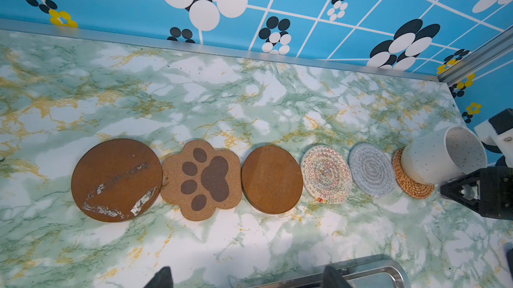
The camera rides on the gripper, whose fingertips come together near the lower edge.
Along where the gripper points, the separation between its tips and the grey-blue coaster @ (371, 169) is 30.1 cm.
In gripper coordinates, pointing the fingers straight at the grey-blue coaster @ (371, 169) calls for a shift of 25.7 cm to the right and 11.5 cm down.
